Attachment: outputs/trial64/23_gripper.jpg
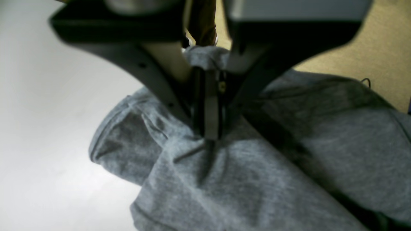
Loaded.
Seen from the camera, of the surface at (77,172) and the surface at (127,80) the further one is the surface at (127,80).
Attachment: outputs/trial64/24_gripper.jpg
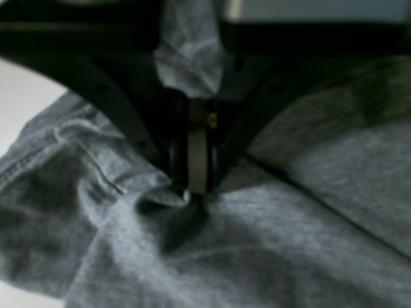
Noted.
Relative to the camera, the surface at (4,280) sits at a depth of 4.3 inches.
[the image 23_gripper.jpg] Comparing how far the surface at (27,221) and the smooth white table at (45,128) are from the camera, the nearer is the surface at (27,221).
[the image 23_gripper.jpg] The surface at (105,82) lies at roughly 8.8 inches from the camera.
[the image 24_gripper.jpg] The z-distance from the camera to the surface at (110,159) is 4.7 inches.
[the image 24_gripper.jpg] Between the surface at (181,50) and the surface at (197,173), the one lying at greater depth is the surface at (181,50).
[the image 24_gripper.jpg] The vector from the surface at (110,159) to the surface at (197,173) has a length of 2.0 inches.
